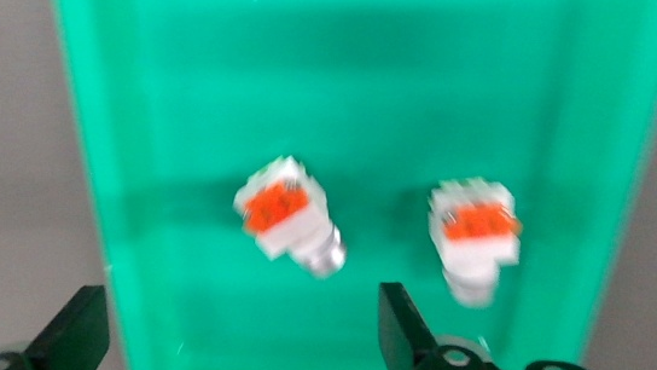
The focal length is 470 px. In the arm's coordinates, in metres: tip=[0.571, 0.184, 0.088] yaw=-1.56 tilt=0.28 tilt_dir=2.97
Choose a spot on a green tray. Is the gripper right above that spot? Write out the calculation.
Green tray: at (403, 17)
Where the gripper would land: (260, 210)
Offset right in the image ≈ 0.070 m
Offset up in the image ≈ 0.090 m
Image right, in the arm's axes = (cos(yaw), sin(yaw)) = (cos(-1.56), sin(-1.56)) = (0.011, -1.000)
Image up, in the arm's axes = (-sin(yaw), cos(yaw)) = (1.000, 0.011)
Move = offset right * image right + offset up * image up = 0.070 * (0.011, -1.000) + 0.090 * (1.000, 0.011) = (0.091, -0.069) m
Goal = tip + move = (0.571, 0.184) + (0.091, -0.069) = (0.662, 0.115) m
Length of the move = sqrt(0.091^2 + (-0.069)^2) = 0.114 m
Lined up (within 0.02 m)? 0.114 >= 0.02, so no
